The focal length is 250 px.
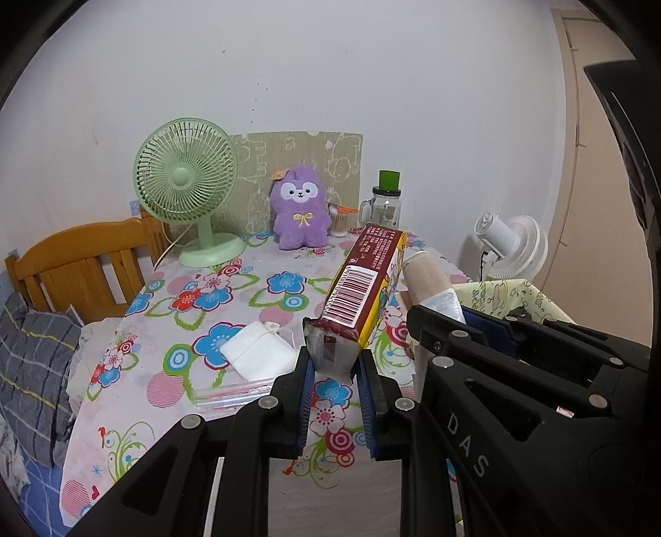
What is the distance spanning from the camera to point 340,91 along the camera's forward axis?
0.53 meters

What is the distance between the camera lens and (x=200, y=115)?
0.48 metres

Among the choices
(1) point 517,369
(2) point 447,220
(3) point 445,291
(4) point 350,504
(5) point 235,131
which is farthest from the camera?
(2) point 447,220

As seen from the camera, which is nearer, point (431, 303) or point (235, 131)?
point (431, 303)

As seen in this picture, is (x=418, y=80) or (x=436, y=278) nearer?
(x=436, y=278)

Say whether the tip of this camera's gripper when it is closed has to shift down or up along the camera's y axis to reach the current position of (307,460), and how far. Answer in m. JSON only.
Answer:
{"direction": "down", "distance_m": 0.126}

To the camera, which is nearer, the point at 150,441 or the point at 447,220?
the point at 150,441

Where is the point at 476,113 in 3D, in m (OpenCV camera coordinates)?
(0.494, -0.606, 0.617)

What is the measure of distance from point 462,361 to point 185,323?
0.39 metres

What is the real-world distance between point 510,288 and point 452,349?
0.995 ft

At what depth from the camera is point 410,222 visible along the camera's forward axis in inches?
31.21

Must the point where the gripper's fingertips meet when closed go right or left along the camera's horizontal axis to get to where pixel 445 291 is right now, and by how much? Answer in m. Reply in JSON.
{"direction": "right", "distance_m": 0.063}

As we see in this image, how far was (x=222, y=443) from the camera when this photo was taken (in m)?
0.06

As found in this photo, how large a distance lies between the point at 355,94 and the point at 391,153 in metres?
0.21

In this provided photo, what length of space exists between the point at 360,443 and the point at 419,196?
0.74 m

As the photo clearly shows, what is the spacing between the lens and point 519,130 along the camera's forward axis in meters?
0.66

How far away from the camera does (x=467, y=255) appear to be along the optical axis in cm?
92.5

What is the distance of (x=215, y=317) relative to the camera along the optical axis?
0.37 meters

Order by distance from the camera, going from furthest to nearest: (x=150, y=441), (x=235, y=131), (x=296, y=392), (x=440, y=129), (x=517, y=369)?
1. (x=440, y=129)
2. (x=235, y=131)
3. (x=150, y=441)
4. (x=296, y=392)
5. (x=517, y=369)

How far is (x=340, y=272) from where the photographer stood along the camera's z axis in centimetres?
10.8

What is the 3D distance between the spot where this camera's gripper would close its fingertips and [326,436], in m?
0.14

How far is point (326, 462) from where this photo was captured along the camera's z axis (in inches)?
7.78

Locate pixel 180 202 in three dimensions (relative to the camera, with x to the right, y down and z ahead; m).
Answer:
(-0.289, -0.163, 0.398)

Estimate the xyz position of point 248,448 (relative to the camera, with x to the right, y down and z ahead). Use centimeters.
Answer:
(-2.2, 4.3, 5.5)

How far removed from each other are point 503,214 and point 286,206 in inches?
34.59

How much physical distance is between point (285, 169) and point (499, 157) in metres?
0.79

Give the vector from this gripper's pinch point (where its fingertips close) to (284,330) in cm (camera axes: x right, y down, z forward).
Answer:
(-6.9, 2.5, 22.5)
